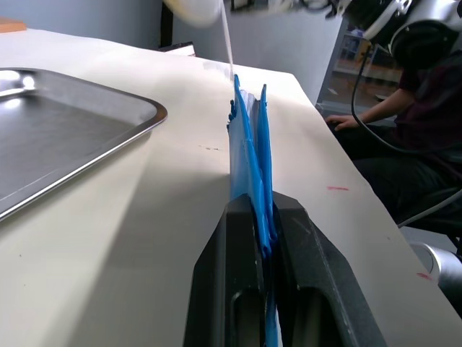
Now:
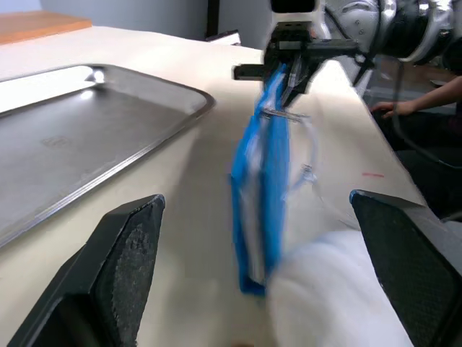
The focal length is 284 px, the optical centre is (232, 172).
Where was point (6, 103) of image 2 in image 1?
out of view
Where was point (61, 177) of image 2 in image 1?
out of view
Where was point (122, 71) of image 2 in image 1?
[58, 77]
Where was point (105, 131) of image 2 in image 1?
[32, 145]
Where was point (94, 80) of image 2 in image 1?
[22, 86]
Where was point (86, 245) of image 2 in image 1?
on the gripper
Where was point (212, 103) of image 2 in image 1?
[165, 114]
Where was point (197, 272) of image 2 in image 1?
[143, 324]
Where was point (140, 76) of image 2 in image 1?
[80, 83]
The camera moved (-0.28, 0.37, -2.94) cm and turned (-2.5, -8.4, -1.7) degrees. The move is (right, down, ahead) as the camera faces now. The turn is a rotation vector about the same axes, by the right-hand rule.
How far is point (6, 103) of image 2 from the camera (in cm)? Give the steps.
Same point in image 1: out of view, so can't triangulate
Depth by eye: about 29.3 cm
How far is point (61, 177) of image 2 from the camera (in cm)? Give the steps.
Same point in image 1: out of view, so can't triangulate
Depth by eye: about 22.0 cm
